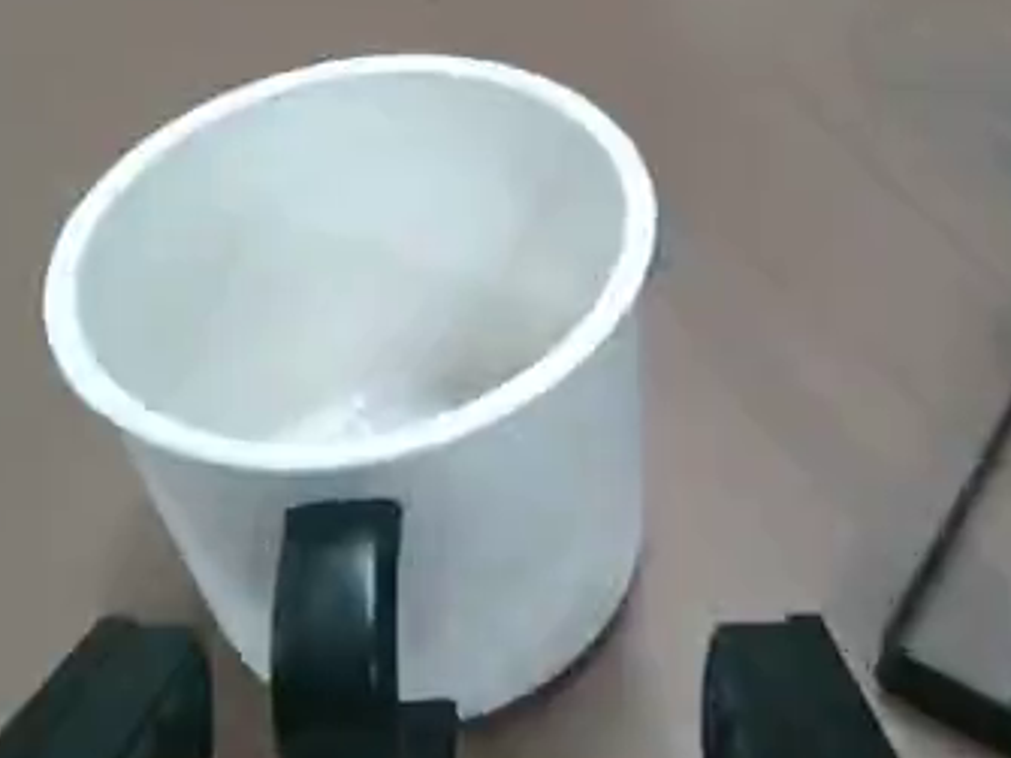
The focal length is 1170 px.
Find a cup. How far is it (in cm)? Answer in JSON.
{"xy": [339, 303], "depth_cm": 24.1}
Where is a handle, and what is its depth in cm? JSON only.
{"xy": [366, 756], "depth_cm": 14.2}
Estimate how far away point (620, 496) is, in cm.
19.3
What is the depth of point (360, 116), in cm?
21.7
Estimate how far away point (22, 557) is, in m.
0.245
